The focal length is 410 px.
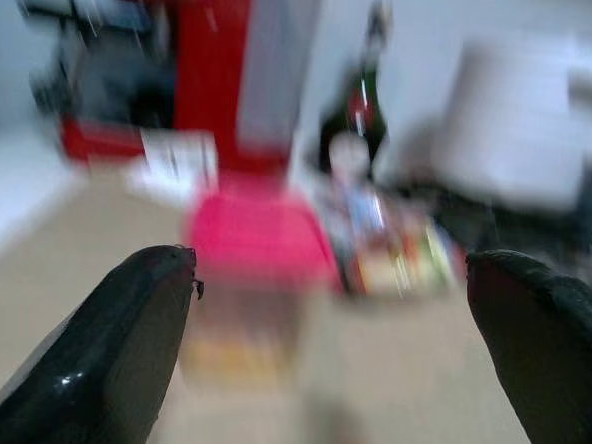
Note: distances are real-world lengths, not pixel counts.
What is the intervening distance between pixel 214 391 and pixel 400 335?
0.118 m

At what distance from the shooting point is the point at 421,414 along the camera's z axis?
184 mm

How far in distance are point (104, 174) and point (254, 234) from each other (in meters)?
0.292

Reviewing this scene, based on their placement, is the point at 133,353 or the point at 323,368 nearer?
the point at 133,353

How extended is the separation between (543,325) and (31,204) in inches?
13.95

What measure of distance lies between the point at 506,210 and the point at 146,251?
501 mm

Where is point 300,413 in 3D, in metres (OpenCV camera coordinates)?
(0.002, 0.081, 0.172)

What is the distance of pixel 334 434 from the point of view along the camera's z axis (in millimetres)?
165

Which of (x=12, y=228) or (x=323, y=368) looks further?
(x=12, y=228)

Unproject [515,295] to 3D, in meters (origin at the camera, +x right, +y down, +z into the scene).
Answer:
(0.043, 0.014, 0.079)

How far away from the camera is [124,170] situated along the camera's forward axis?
1.372ft

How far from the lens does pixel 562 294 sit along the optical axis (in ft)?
0.224

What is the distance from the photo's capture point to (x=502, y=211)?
49.8 centimetres

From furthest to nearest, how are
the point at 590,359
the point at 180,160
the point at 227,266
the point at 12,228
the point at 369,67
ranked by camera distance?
the point at 369,67 → the point at 180,160 → the point at 12,228 → the point at 227,266 → the point at 590,359

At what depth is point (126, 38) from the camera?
0.453 meters

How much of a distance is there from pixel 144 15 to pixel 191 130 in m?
0.133

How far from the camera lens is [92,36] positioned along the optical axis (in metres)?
0.409

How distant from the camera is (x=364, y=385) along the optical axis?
19.5 cm

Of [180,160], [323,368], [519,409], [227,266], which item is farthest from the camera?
[180,160]

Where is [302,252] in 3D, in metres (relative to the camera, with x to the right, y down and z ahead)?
(0.003, 0.013, 0.172)

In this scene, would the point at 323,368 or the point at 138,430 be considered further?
the point at 323,368

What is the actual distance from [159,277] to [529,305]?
0.227ft

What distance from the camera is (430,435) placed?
0.173m
